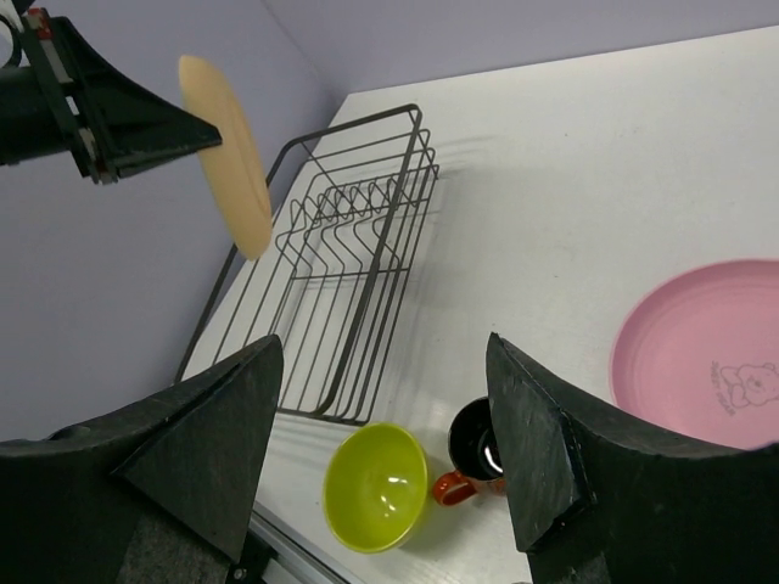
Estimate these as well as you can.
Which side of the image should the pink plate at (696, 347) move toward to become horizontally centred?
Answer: left
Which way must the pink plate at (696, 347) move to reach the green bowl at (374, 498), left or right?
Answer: left
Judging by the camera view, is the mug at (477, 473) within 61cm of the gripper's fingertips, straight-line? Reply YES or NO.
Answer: YES.
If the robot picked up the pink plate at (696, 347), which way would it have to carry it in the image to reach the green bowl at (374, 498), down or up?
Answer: down
